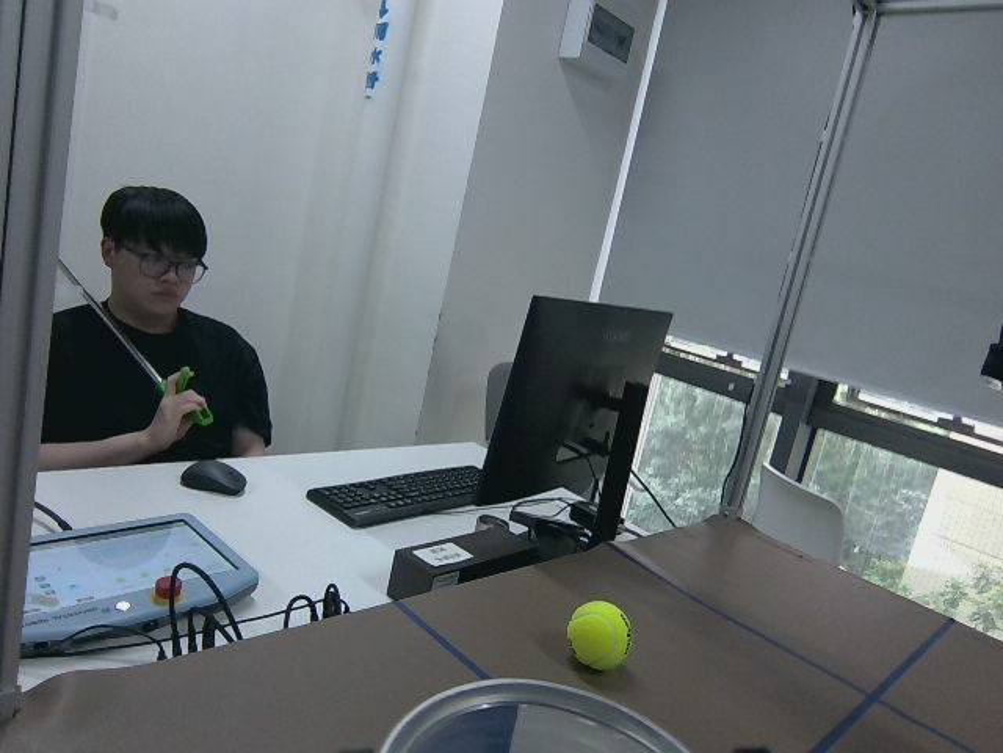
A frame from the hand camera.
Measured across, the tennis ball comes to 0.064 meters.
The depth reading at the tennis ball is 0.742 meters.
